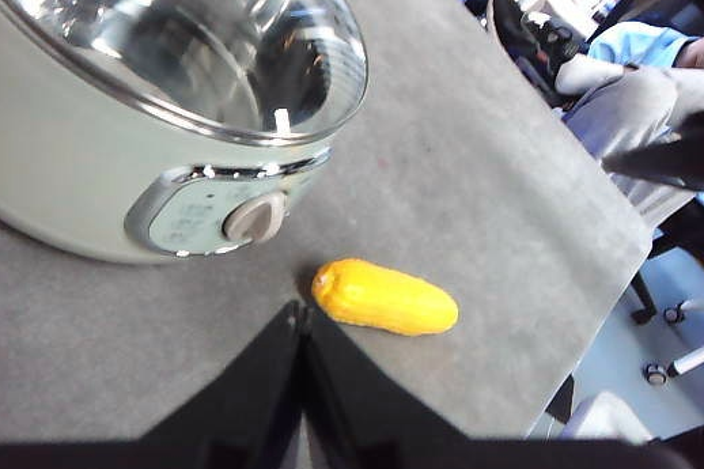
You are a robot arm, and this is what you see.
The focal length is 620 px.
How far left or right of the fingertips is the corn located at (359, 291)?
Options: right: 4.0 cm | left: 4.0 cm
right: 4.0 cm
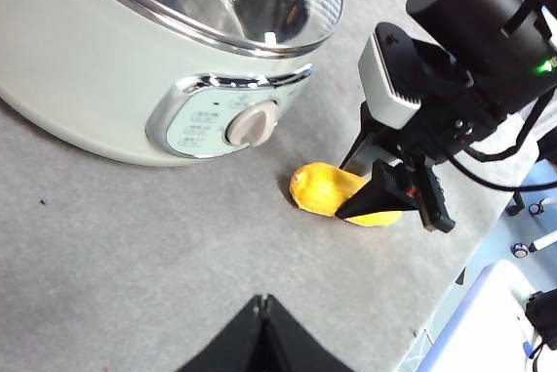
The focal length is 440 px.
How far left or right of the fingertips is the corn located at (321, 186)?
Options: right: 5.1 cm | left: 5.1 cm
right: 5.1 cm
